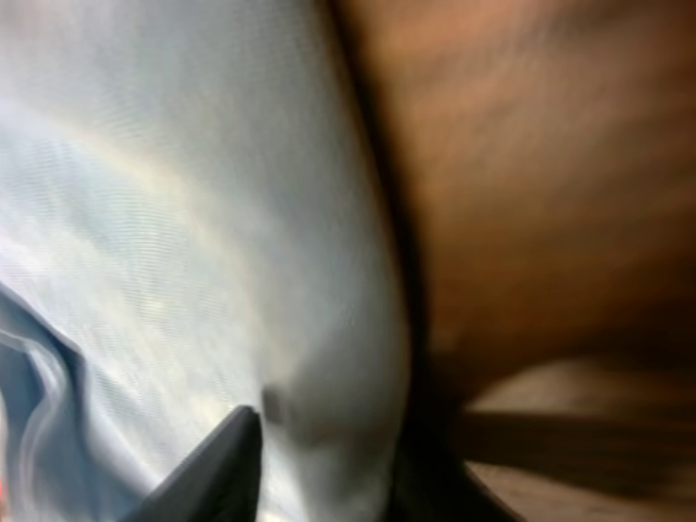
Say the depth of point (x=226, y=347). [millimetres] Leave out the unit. 100
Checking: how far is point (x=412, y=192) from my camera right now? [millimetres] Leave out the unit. 72
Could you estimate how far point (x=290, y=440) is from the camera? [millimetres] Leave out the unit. 97
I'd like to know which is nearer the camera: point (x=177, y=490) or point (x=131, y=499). point (x=177, y=490)
